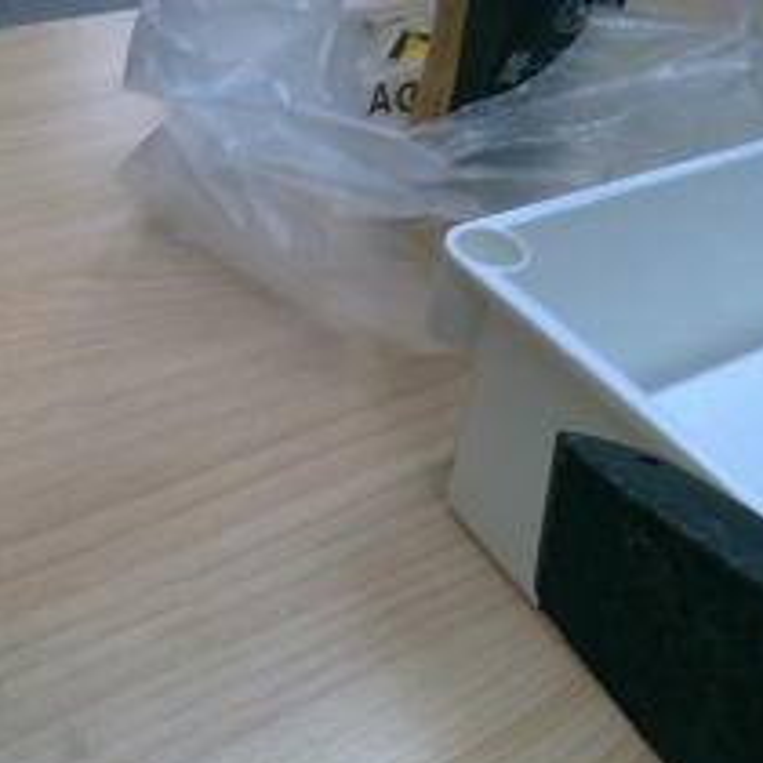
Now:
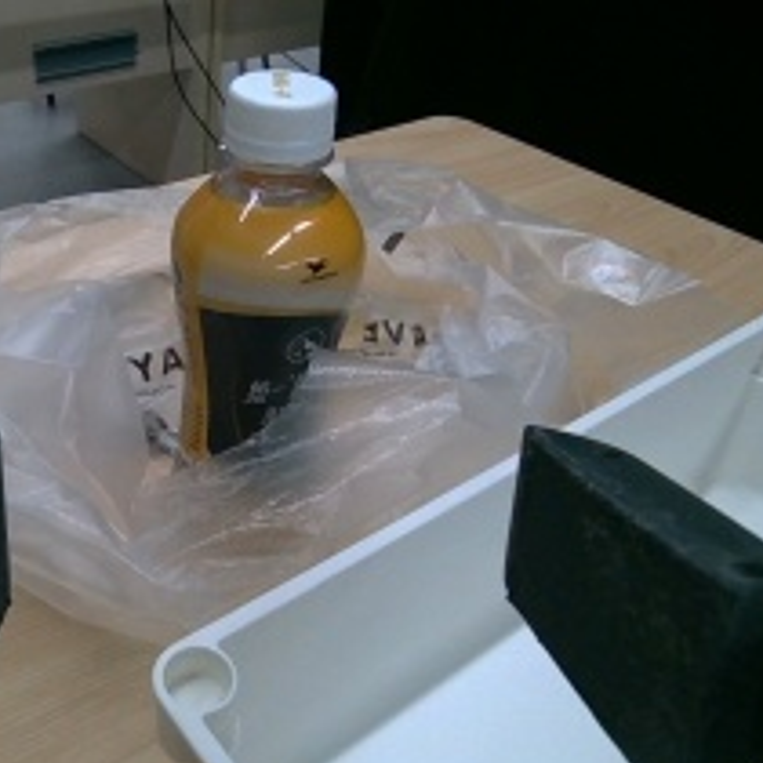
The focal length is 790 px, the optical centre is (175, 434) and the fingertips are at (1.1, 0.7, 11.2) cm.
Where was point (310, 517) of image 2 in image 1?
[594, 141]
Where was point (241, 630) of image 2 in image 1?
[532, 220]
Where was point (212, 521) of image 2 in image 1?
[489, 136]
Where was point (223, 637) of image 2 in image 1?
[513, 224]
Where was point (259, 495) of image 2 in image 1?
[534, 121]
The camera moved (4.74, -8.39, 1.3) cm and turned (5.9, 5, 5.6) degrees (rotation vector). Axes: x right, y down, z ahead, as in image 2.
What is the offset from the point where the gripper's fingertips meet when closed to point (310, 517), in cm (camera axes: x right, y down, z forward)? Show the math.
Same point in image 1: (594, 141)
Lens distortion: small
Without the rotation = (594, 141) rotated by (-5.9, -5, -5.6) degrees = (473, 207)
Disparity in y = 207 - 517 = -310 px
Pixels from centre = 207 - 434 = -227 px
Depth = (focal length * move down - pixels from centre * move ahead) / disparity = (790 * (-8.39) - (-227) * 1.3) / (-310) = (-6628.1 - (-295.1)) / (-310) = -6333 / (-310) = 20.4 cm
Right of the camera = (x - centre x) * depth / focal length = (310 - 175) * 20.4 / 790 = 3.5 cm
Down from the camera = (y - centre y) * depth / focal length = (517 - 434) * 20.4 / 790 = 2.1 cm
From the fingertips = (right, down, depth) - fingertips = (3.5, 2.1, 20.4) - (1.1, 0.7, 11.2) = (2.4, 1.4, 9.2) cm
Between the fingers? no
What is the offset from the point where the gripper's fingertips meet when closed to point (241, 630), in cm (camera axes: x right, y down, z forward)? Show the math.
Same point in image 1: (532, 220)
Lens distortion: small
Without the rotation = (532, 220) rotated by (-5.9, -5, -5.6) degrees = (428, 282)
Disparity in y = 282 - 630 = -348 px
Pixels from centre = 282 - 434 = -152 px
Depth = (focal length * move down - pixels from centre * move ahead) / disparity = (790 * (-8.39) - (-152) * 1.3) / (-348) = (-6628.1 - (-197.6)) / (-348) = -6430.5 / (-348) = 18.5 cm
Right of the camera = (x - centre x) * depth / focal length = (241 - 175) * 18.5 / 790 = 1.5 cm
Down from the camera = (y - centre y) * depth / focal length = (630 - 434) * 18.5 / 790 = 4.6 cm
From the fingertips = (right, down, depth) - fingertips = (1.5, 4.6, 18.5) - (1.1, 0.7, 11.2) = (0.4, 3.9, 7.3) cm
Between the fingers? no
